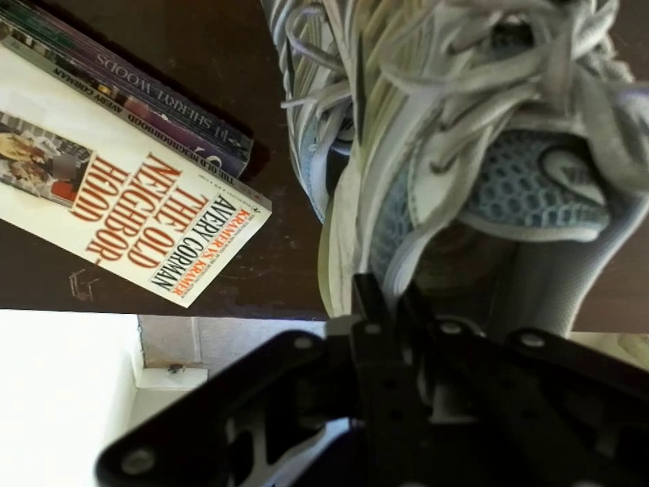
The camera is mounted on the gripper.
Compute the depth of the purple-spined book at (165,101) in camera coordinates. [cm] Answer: 31
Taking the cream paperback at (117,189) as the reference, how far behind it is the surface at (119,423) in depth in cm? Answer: 114
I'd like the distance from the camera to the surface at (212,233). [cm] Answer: 34
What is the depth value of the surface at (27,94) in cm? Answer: 27
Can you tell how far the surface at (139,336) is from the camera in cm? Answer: 160
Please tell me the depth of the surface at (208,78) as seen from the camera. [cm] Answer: 32
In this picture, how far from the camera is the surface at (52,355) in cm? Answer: 99
